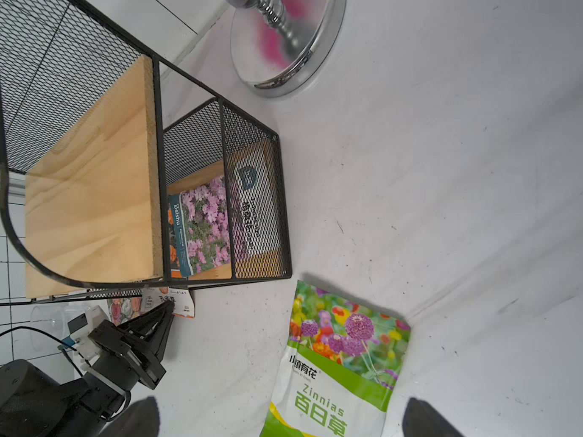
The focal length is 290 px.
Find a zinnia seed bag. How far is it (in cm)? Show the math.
Pixel: (346, 350)
Edges: (276, 378), (385, 410)
Size in the image = √((385 - 276)² + (410 - 378)²) = 114 px
True size ≈ 11.6 cm
Distance from the camera = focal length · true size / size in the image = 290 · 11.6 / 114 = 29.5 cm
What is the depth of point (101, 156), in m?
0.24
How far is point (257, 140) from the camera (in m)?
0.31
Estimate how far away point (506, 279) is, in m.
0.21
